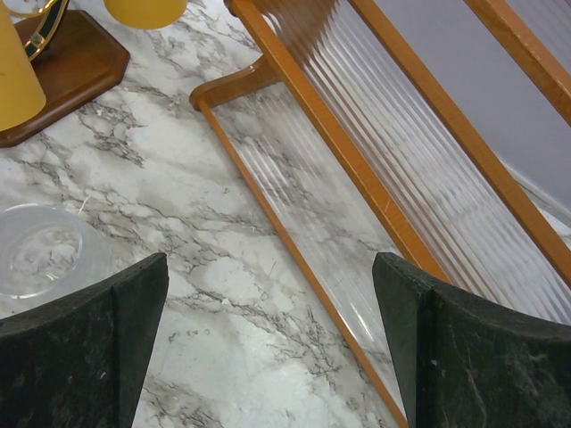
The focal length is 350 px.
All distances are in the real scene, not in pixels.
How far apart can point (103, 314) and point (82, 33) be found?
48.5cm

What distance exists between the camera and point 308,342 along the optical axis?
1.292 ft

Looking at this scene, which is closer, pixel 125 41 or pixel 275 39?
pixel 275 39

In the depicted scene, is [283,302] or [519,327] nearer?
[519,327]

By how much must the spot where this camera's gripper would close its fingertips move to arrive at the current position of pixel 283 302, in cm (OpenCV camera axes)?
(0.2, 8.1, 25.4)

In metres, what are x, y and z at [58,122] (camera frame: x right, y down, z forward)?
(-0.273, -0.111, 0.415)

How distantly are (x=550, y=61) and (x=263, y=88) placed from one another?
370mm

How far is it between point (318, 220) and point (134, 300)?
34.6cm

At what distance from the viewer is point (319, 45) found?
467 millimetres

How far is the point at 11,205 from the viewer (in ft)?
1.232

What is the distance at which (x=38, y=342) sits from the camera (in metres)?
0.069

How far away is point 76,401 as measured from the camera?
0.082 metres

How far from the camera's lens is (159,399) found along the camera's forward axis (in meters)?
0.345

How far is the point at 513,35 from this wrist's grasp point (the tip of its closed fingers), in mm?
174

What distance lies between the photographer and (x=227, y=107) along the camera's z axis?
1.549 ft

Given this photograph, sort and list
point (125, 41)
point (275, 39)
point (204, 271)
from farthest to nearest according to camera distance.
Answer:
1. point (125, 41)
2. point (204, 271)
3. point (275, 39)

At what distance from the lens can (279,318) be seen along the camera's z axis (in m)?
0.396

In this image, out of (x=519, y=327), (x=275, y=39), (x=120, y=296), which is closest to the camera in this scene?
(x=519, y=327)

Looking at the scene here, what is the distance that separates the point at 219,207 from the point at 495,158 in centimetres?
29.7

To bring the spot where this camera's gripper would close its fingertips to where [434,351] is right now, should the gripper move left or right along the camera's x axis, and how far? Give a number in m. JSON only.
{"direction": "right", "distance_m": 0.046}

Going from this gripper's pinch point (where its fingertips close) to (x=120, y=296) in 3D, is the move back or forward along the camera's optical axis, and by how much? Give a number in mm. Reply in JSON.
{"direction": "back", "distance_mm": 45}

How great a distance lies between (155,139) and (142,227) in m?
0.115

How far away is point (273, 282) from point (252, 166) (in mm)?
150

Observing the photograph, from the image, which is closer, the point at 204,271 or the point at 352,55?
the point at 204,271

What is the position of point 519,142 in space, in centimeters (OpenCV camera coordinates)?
(35.0, -11.1, 52.4)

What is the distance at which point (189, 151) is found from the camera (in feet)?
1.443

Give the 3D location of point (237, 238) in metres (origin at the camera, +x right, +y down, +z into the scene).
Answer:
(-0.058, 0.027, 0.416)
